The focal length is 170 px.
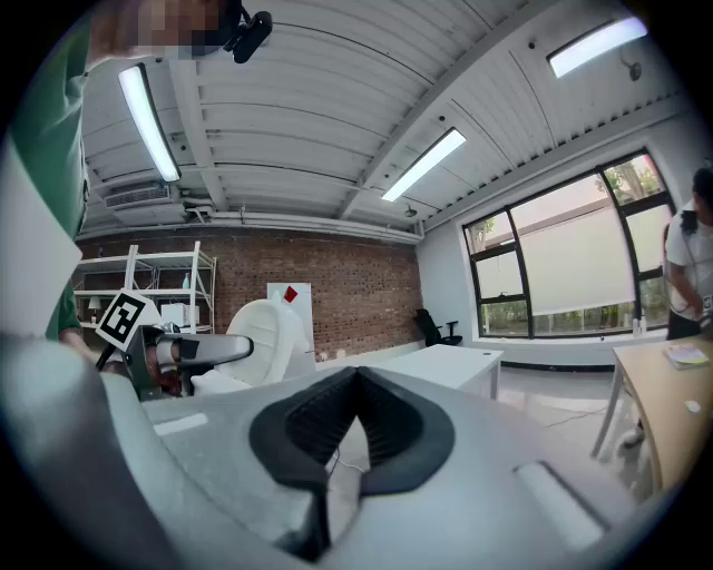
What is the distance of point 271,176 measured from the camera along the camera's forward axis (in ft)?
5.74

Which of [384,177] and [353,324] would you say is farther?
[353,324]

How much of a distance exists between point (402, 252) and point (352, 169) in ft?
6.74

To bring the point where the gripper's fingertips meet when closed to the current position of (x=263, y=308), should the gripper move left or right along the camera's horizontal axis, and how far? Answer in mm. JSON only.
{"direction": "left", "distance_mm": 108}

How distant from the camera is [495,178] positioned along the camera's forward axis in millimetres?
1882

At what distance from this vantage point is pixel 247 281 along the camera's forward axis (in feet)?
6.95

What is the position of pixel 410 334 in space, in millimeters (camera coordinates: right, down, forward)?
(1011, 1046, 3225)

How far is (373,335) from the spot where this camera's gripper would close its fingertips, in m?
2.91

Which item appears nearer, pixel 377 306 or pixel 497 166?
pixel 497 166

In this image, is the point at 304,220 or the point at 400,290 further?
the point at 400,290

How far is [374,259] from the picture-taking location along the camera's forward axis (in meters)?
3.13

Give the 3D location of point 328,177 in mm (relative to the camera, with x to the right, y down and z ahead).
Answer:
(-416, -1353, 1913)

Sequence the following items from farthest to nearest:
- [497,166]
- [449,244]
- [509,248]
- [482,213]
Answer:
[449,244], [482,213], [509,248], [497,166]

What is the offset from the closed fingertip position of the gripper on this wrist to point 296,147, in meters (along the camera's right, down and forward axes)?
(-0.663, -1.482, 1.305)

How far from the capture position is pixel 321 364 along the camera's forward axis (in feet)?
7.84

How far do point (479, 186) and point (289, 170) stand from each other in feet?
9.16

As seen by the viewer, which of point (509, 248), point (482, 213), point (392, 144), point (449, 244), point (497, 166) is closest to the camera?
point (392, 144)

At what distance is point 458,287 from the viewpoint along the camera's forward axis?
2756mm

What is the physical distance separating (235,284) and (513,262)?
4.20m

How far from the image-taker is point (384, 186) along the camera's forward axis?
87.27 inches

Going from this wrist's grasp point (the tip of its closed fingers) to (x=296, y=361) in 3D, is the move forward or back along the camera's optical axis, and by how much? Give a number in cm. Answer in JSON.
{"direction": "forward", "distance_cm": 163.4}

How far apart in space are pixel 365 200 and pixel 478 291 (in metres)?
2.50

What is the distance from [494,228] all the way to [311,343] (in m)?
3.35

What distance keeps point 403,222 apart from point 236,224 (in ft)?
9.90

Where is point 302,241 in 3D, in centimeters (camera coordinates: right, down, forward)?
(-93.9, -68.0, 257.6)

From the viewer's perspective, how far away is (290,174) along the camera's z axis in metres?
1.78

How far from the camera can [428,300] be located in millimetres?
3360
